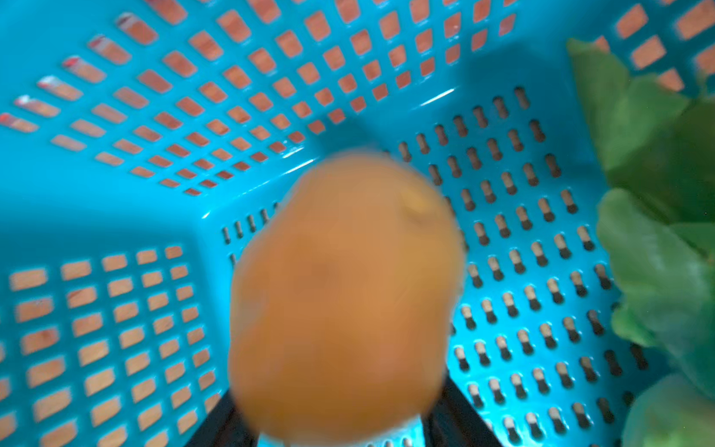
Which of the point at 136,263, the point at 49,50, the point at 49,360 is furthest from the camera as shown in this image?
the point at 136,263

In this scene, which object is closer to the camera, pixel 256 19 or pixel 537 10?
pixel 256 19

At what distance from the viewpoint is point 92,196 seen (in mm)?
116

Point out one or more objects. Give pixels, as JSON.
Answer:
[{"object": "tan potato", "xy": [342, 299]}]

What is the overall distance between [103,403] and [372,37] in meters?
0.164

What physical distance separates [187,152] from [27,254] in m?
0.067

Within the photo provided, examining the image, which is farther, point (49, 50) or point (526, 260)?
point (526, 260)

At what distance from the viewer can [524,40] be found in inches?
4.64

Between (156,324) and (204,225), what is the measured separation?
53mm

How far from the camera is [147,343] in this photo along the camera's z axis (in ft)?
0.425

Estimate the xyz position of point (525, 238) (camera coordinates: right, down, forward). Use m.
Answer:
(0.072, 0.006, 0.129)

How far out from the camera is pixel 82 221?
118mm

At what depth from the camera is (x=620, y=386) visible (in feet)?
0.403

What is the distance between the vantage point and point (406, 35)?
0.100 m

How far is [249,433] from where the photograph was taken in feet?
0.267

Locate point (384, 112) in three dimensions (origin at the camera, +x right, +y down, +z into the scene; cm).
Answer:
(1.2, -4.9, 13.5)

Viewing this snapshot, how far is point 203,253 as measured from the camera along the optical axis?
0.535 ft
